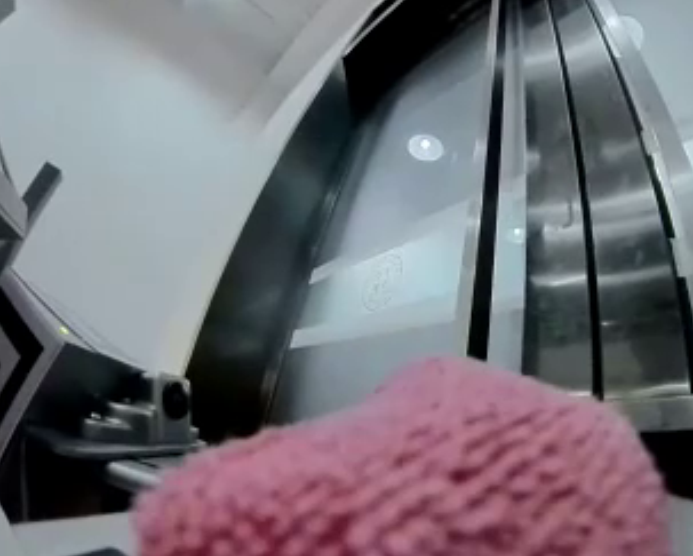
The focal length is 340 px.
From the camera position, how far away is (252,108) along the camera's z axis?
480.1 cm

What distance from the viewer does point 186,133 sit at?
4.295m

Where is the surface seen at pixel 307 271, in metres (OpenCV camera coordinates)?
(-0.123, -0.021, 1.116)

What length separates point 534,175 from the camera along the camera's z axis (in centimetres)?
47.1

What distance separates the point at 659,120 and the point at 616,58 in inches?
12.21

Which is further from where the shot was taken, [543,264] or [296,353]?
[296,353]

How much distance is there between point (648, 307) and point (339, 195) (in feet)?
3.398

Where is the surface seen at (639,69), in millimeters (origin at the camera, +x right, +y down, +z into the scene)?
(342, -271, 284)

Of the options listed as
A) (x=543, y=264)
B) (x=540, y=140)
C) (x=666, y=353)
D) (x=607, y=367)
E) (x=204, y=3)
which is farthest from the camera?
(x=204, y=3)

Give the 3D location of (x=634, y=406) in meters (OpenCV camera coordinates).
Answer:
(0.198, 0.095, 0.178)

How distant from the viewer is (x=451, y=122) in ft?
2.600

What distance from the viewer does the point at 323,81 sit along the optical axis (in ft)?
4.629

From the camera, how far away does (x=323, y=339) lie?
2.756 feet

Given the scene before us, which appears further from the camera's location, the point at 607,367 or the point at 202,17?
the point at 202,17

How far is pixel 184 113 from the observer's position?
4320 mm

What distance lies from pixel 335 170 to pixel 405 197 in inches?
23.66

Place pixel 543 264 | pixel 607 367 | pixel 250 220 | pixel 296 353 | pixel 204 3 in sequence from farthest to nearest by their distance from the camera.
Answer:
pixel 204 3 → pixel 250 220 → pixel 296 353 → pixel 543 264 → pixel 607 367

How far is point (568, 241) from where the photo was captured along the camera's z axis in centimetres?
37.1

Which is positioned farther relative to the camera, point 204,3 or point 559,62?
point 204,3

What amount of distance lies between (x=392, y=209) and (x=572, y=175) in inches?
18.91

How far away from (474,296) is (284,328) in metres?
0.778

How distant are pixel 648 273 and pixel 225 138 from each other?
5046 mm

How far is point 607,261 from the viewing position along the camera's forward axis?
314mm
